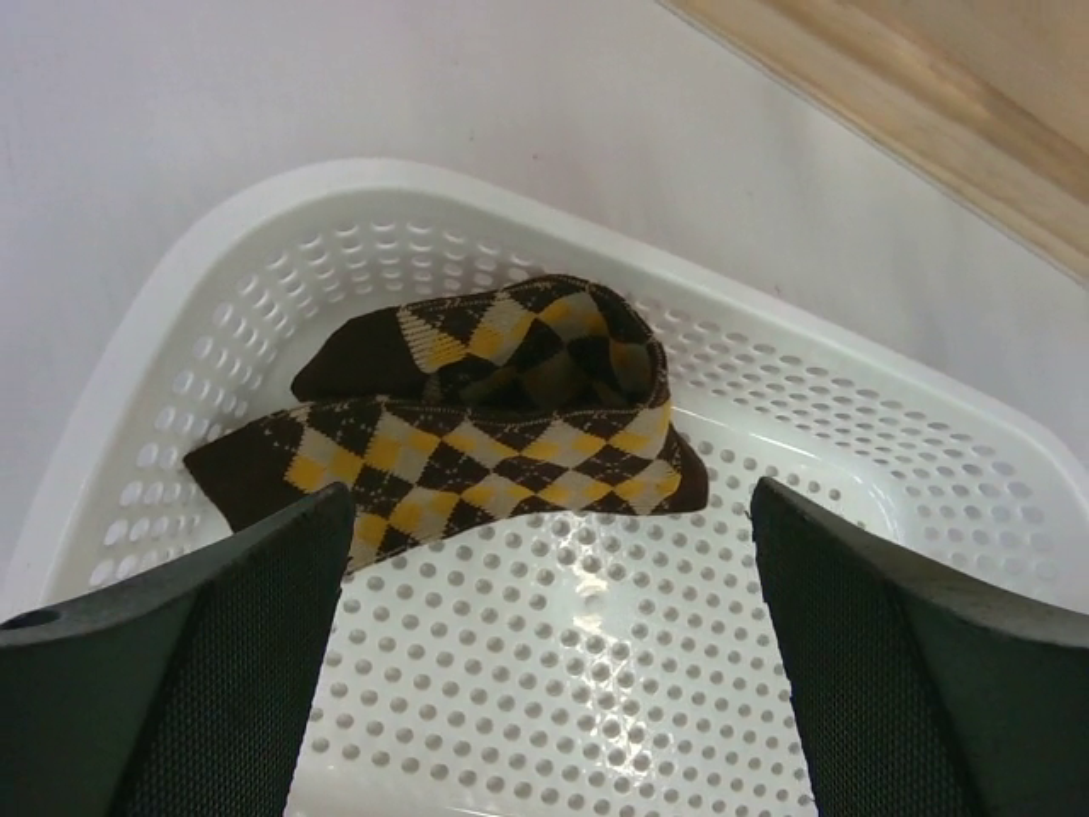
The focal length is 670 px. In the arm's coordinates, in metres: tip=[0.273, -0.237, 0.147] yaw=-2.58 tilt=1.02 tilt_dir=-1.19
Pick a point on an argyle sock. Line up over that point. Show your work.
Argyle sock: at (467, 412)
Spot straight below the gripper: (470, 493)
Gap right in the picture ≈ -0.008 m
Gap up in the picture ≈ 0.027 m
Picture right, in the arm's axes = (cos(yaw), sin(yaw)) = (cos(-2.58), sin(-2.58)) = (-0.846, -0.533)
Picture up, in the arm's axes = (-sin(yaw), cos(yaw)) = (0.533, -0.846)
Move = gap right * picture right + gap up * picture up = -0.008 * (-0.846, -0.533) + 0.027 * (0.533, -0.846) = (0.021, -0.019) m
Target = tip + move = (0.273, -0.237) + (0.021, -0.019) = (0.294, -0.256) m
Distance to move = sqrt(0.021^2 + (-0.019)^2) = 0.028 m
Lined up to begin with (within 0.02 m)? 0.028 >= 0.02, so no
